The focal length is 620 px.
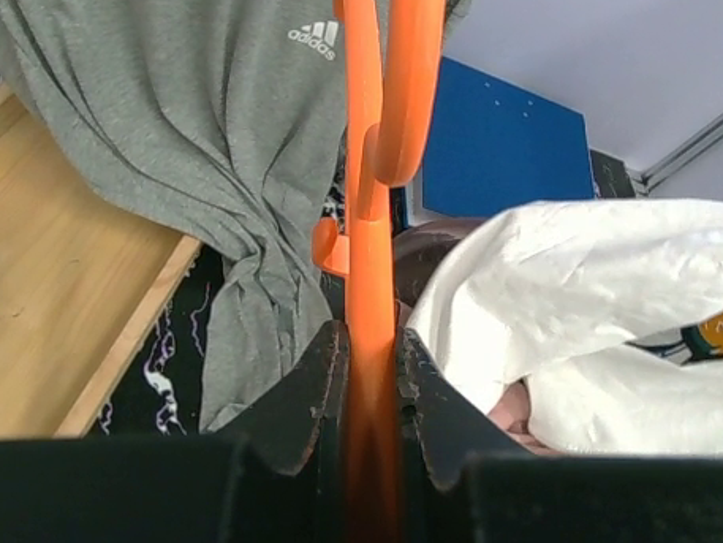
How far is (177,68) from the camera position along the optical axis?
55.6 centimetres

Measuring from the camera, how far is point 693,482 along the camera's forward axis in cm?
3.3

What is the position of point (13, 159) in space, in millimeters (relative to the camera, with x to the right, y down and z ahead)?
(-344, -111, 616)

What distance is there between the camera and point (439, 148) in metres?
0.820

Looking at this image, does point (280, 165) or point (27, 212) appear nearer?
point (27, 212)

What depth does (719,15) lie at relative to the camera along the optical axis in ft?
2.840

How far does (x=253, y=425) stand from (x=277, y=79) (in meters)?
0.546

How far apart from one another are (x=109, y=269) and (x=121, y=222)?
56mm

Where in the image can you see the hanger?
(383,189)

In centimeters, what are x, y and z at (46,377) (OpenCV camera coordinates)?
(-26.8, 9.0, 53.5)

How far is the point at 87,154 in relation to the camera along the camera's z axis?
55.7 cm

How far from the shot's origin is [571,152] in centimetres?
95.5

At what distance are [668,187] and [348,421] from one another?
1.217 metres

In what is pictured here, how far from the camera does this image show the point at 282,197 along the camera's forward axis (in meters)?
0.702

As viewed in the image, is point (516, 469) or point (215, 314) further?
point (215, 314)

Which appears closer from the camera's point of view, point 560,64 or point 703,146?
point 560,64

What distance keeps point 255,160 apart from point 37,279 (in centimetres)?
23.6

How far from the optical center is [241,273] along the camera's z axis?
0.635m
